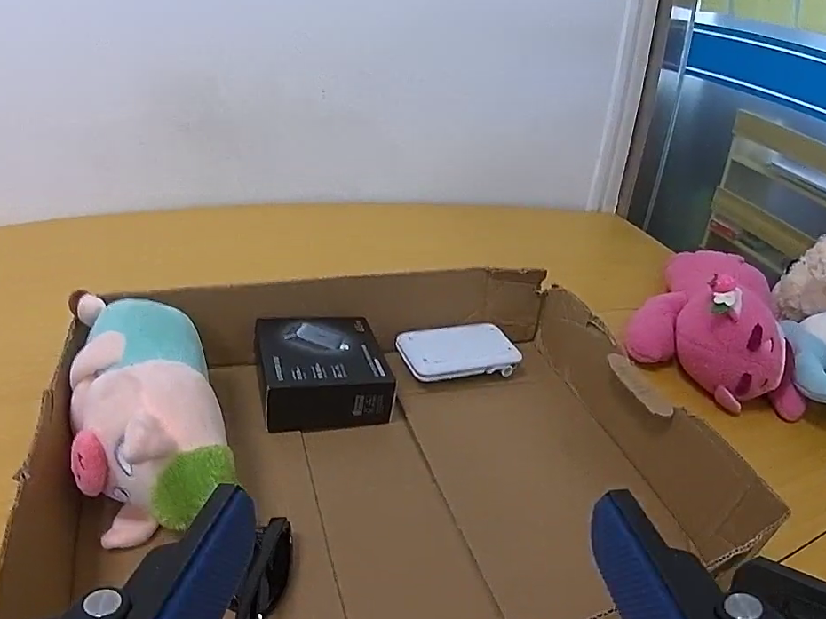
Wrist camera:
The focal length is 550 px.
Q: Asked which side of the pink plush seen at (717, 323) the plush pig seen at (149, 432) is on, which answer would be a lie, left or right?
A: right
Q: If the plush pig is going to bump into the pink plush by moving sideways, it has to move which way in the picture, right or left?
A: right
